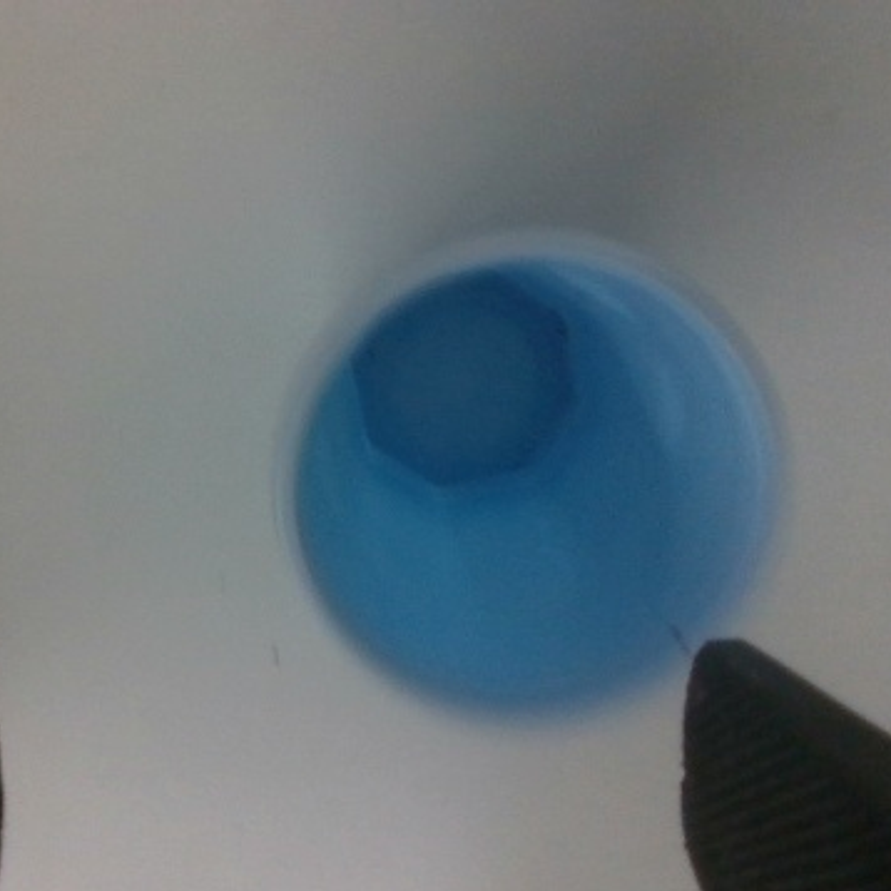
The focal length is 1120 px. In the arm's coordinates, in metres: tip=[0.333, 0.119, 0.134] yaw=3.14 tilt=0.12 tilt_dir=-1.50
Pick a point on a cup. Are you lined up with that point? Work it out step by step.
Cup: pixel (538, 474)
Spot straight below the gripper: (330, 442)
Gap right in the image ≈ 0.041 m
Gap up in the image ≈ -0.006 m
Image right, in the arm's axes = (cos(yaw), sin(yaw)) = (cos(3.14), sin(3.14)) = (-1.000, 0.002)
Image up, in the arm's axes = (-sin(yaw), cos(yaw)) = (-0.002, -1.000)
Move = gap right × image right + gap up × image up = 0.041 × (-1.000, 0.002) + (-0.006) × (-0.002, -1.000) = (-0.041, 0.006) m
Goal = tip + move = (0.333, 0.119) + (-0.041, 0.006) = (0.292, 0.125) m
Length of the move = √((-0.041)² + 0.006²) = 0.041 m
Lined up (within 0.02 m)? 0.041 ≥ 0.02, so no
